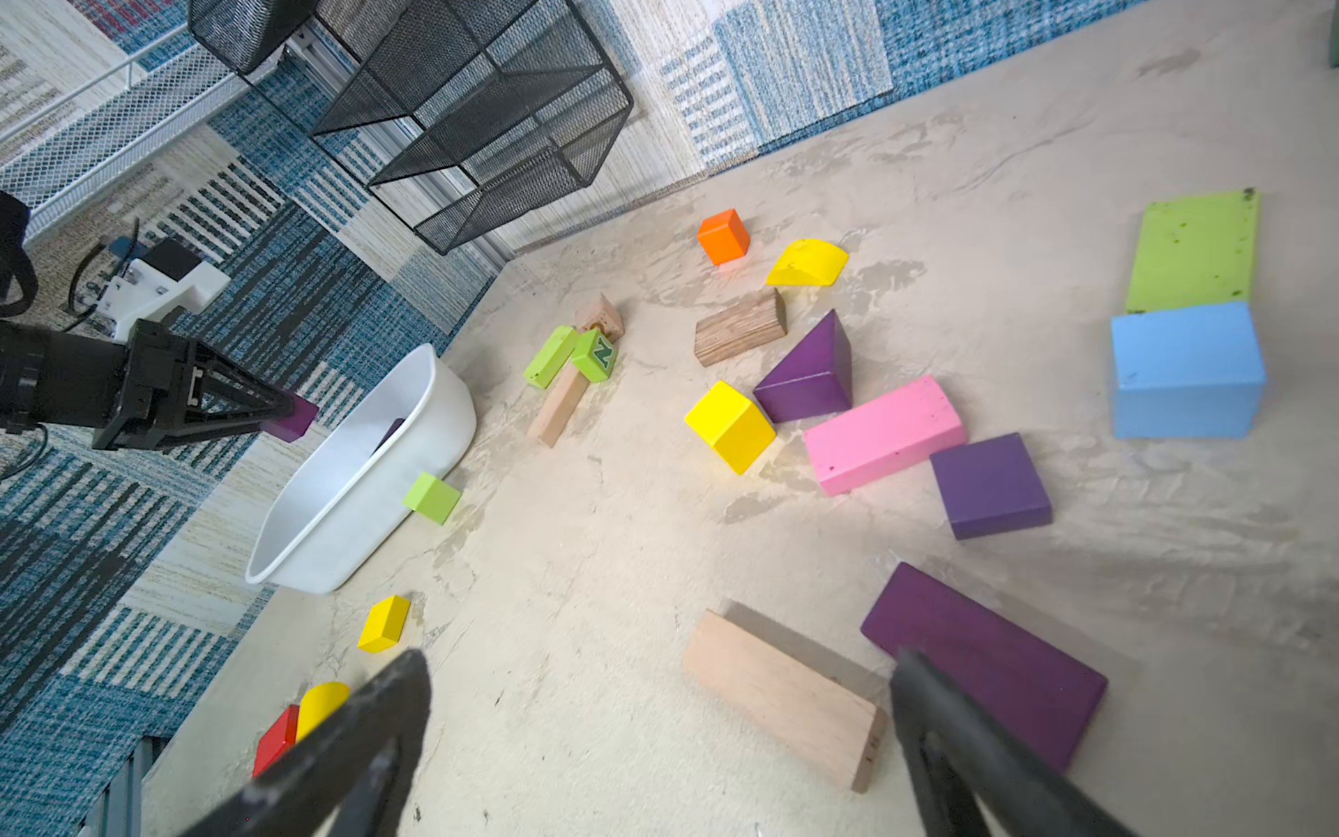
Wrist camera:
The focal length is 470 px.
**Which side should I shove the pink bar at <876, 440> from, right or left, so it slides out of the frame across the more distant side edge?**
right

**If the items were listed from top to bottom as they appear in the image, would the purple brick at <1029, 684> come before the purple cube at <992, 489>?**
no

**If this photo were placed immediately to the left of another photo, would the pink bar be closer to the join than to this photo's outer edge?**
yes

